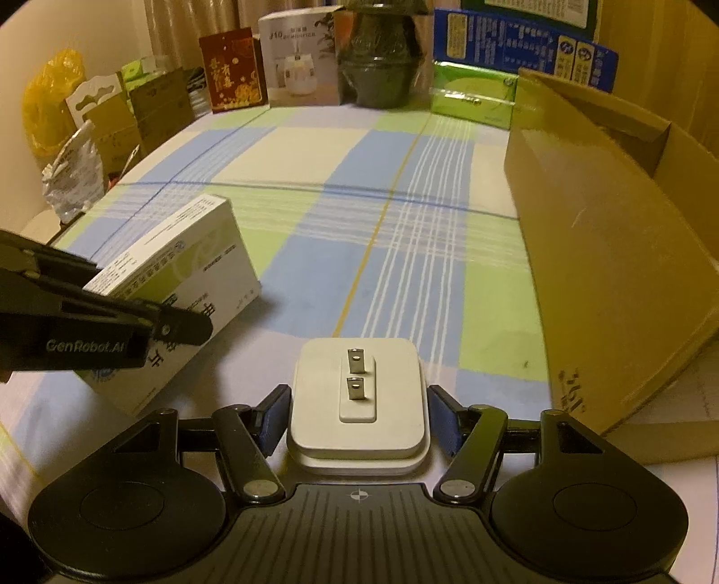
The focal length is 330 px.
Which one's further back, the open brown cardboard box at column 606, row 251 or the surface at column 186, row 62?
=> the surface at column 186, row 62
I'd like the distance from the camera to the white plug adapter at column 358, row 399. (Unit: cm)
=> 12.0 centimetres
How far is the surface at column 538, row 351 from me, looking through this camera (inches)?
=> 7.4 inches
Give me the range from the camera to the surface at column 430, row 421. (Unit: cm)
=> 12.3 centimetres
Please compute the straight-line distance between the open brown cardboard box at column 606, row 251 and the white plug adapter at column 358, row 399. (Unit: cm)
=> 12.4 centimetres
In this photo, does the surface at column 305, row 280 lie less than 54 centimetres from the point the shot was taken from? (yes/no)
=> yes
